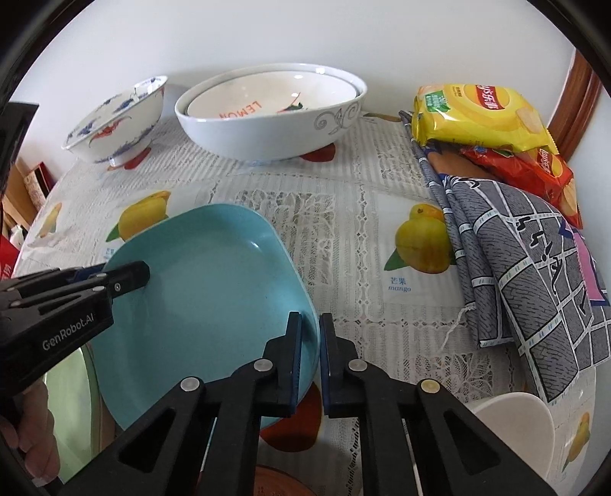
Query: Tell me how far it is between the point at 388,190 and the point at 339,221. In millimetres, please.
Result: About 62 mm.
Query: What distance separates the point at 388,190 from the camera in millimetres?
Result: About 200 mm.
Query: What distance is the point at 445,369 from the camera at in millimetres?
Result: About 125 mm.
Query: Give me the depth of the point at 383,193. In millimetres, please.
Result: About 196 mm.
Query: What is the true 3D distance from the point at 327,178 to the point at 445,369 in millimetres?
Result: About 180 mm.
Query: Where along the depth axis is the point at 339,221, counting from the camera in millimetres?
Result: About 179 mm.
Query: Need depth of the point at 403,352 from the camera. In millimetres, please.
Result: About 132 mm.
